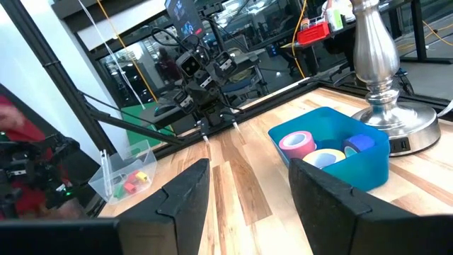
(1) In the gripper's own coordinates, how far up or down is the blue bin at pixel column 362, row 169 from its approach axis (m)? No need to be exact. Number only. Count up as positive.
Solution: -0.09
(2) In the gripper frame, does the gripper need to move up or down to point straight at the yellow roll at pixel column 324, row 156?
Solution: down
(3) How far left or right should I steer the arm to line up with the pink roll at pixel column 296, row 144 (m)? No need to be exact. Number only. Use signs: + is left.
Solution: -0.09
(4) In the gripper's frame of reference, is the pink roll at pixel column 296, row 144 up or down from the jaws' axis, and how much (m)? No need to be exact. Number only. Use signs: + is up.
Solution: -0.09
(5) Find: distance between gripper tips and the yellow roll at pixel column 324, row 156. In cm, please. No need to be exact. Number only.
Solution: 26
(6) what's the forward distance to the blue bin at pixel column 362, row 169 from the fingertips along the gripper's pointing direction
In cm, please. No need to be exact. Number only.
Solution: 16
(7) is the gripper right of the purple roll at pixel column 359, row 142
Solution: No.
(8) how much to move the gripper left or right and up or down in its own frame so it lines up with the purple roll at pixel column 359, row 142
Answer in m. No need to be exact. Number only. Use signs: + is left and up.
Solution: (-0.18, -0.08)
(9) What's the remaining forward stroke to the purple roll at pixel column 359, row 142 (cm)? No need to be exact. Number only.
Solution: 22
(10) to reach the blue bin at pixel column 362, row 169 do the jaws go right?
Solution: Yes.
